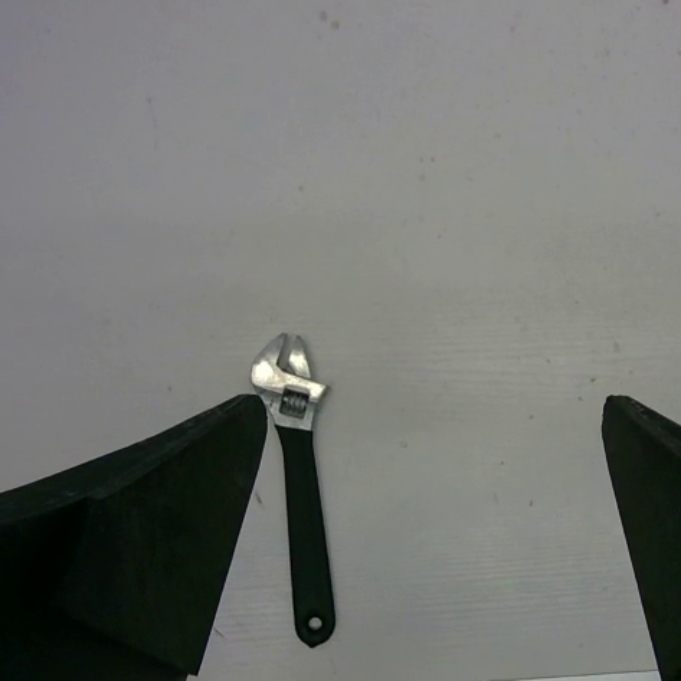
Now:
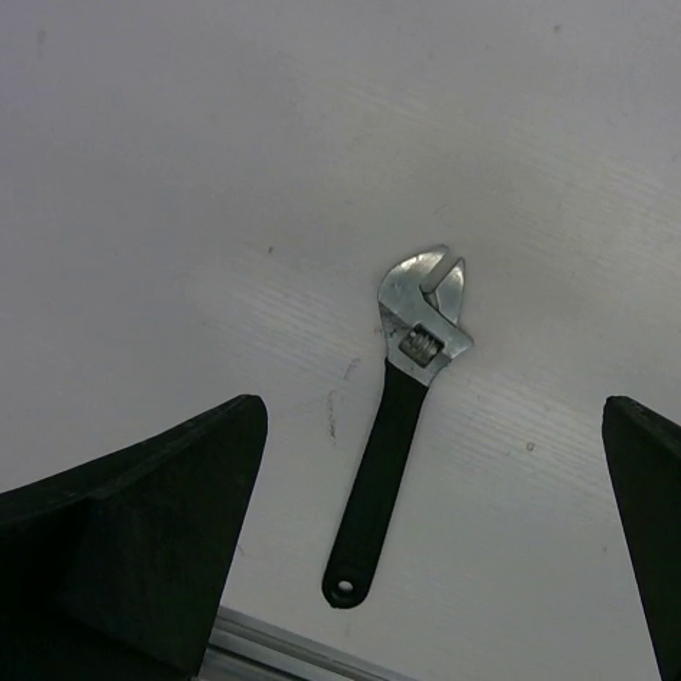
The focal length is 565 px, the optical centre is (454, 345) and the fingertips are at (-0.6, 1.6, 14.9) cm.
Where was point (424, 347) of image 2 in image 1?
[296, 404]
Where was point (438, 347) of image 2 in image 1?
[305, 399]
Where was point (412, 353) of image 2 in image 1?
[290, 412]
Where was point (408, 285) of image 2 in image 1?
[268, 367]
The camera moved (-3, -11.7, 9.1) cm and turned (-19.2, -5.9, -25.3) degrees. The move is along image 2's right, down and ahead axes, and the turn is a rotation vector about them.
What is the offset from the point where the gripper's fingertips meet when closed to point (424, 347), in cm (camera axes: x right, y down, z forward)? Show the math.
Same point in image 1: (296, 404)
Lens distortion: small
Without the rotation = (296, 404) rotated by (19.2, 5.9, 25.3) degrees = (383, 156)
Disparity in y = 156 − 347 = -191 px
Pixels from centre = 156 − 345 = -189 px
Depth = (focal length × move down − pixels from centre × move ahead) ÷ disparity = (565 × (-11.7) − (-189) × 9.1) ÷ (-191) = (-6610.5 − (-1719.9)) ÷ (-191) = -4890.6 ÷ (-191) = 25.6 cm
Right of the camera = (x − centre x) × depth ÷ focal length = (424 − 454) × 25.6 ÷ 565 = -1.4 cm
Down from the camera = (y − centre y) × depth ÷ focal length = (347 − 345) × 25.6 ÷ 565 = 0.1 cm
From the fingertips = (right, down, depth) − fingertips = (-1.4, 0.1, 25.6) − (-0.6, 1.6, 14.9) = (-0.8, -1.5, 10.7) cm
Would closing now pinch that exact spot? no
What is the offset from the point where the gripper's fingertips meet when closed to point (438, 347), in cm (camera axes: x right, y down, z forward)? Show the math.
Same point in image 1: (305, 399)
Lens distortion: small
Without the rotation = (305, 399) rotated by (19.2, 5.9, 25.3) degrees = (393, 155)
Disparity in y = 155 − 347 = -192 px
Pixels from centre = 155 − 345 = -190 px
Depth = (focal length × move down − pixels from centre × move ahead) ÷ disparity = (565 × (-11.7) − (-190) × 9.1) ÷ (-192) = (-6610.5 − (-1729)) ÷ (-192) = -4881.5 ÷ (-192) = 25.4 cm
Right of the camera = (x − centre x) × depth ÷ focal length = (438 − 454) × 25.4 ÷ 565 = -0.7 cm
Down from the camera = (y − centre y) × depth ÷ focal length = (347 − 345) × 25.4 ÷ 565 = 0.1 cm
From the fingertips = (right, down, depth) − fingertips = (-0.7, 0.1, 25.4) − (-0.6, 1.6, 14.9) = (-0.1, -1.5, 10.5) cm
Would closing now pinch that exact spot? no
